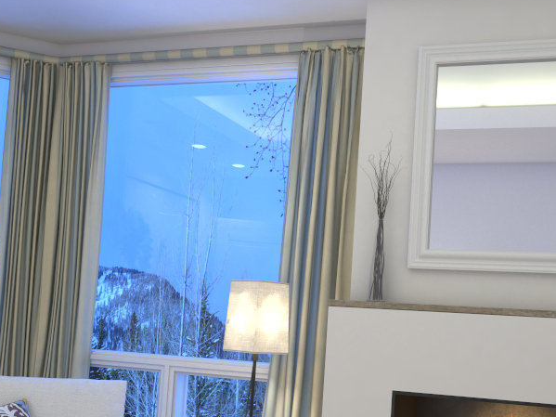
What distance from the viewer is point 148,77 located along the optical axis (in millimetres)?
4503

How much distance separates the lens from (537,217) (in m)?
3.23

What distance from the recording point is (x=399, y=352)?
128 inches

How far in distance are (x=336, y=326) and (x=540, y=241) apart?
890 mm

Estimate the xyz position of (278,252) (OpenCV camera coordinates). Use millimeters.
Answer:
(1, 220, 4135)

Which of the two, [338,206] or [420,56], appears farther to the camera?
[338,206]

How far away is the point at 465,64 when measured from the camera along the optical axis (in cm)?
343

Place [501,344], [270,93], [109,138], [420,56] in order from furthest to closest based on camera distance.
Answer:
[109,138]
[270,93]
[420,56]
[501,344]

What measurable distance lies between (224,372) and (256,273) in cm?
52

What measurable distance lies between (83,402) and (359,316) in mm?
1377

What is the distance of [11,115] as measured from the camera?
14.9 ft

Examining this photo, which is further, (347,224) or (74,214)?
(74,214)

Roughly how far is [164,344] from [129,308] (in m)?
0.29

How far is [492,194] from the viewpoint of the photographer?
10.9 ft

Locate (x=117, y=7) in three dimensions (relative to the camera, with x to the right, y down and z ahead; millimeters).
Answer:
(-777, -970, 4113)

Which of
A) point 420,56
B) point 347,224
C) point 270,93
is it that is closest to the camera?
point 420,56

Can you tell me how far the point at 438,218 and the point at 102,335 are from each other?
204 cm

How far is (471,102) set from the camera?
340 centimetres

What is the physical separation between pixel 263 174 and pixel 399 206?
99 centimetres

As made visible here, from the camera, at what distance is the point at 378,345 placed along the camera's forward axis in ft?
10.8

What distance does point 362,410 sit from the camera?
3.28 m

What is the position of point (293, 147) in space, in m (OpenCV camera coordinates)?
(0.08, -0.29, 4.01)

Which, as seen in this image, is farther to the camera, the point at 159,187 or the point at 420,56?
the point at 159,187
